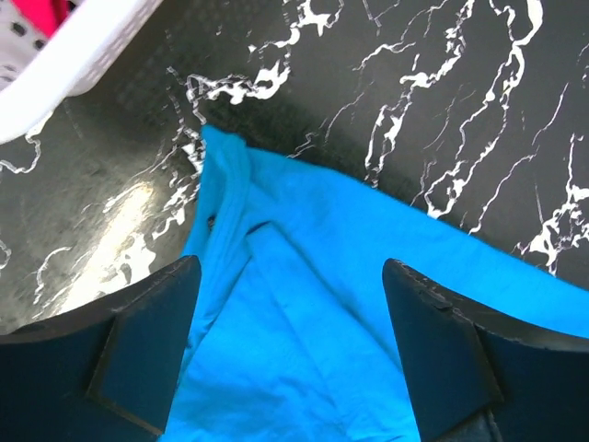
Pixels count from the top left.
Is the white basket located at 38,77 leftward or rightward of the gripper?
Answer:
Left.
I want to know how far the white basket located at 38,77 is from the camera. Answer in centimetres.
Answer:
11.6 cm.
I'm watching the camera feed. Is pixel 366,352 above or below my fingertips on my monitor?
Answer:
Below.
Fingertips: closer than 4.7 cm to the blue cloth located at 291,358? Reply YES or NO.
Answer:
NO.
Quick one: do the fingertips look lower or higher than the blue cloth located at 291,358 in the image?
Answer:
Higher.
